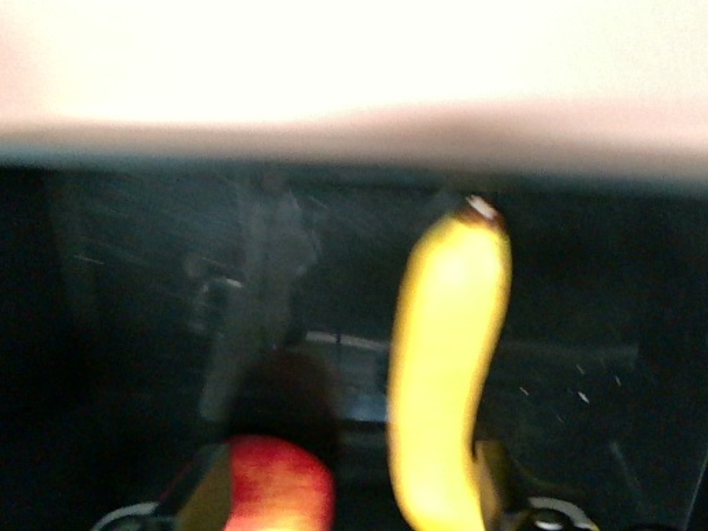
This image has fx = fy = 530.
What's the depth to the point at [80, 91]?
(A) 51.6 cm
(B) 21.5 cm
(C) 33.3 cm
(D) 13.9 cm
(B)
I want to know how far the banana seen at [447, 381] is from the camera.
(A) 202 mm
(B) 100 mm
(A)
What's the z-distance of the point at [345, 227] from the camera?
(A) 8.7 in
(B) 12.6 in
(A)
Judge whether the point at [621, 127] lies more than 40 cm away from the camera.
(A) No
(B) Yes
(A)
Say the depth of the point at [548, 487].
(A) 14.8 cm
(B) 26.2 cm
(B)
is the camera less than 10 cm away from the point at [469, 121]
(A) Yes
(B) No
(B)
